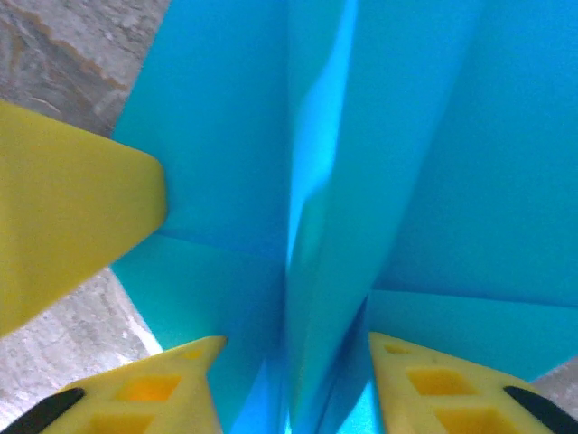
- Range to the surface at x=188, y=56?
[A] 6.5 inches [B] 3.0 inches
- B
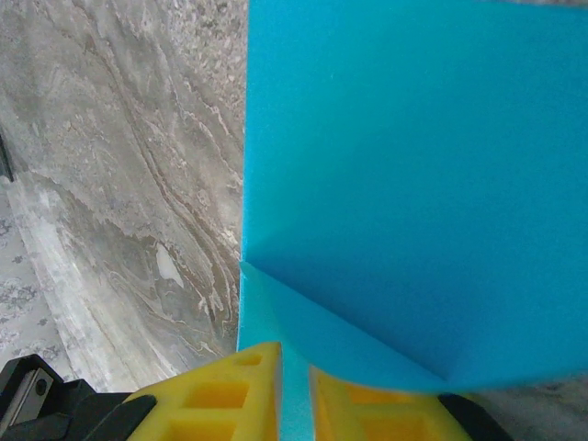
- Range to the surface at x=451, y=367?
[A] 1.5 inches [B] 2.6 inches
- B
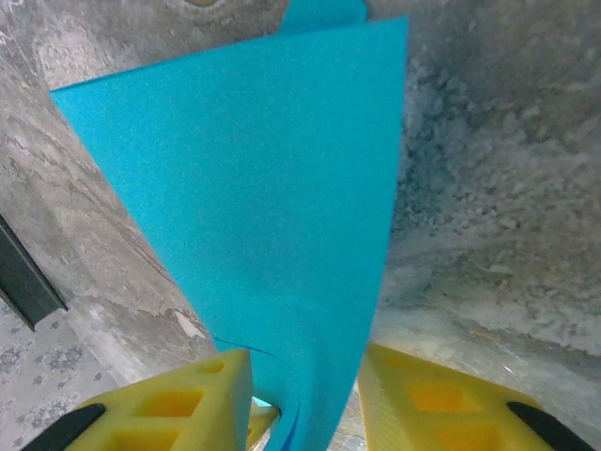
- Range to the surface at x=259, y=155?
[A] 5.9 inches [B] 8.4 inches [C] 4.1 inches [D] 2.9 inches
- D
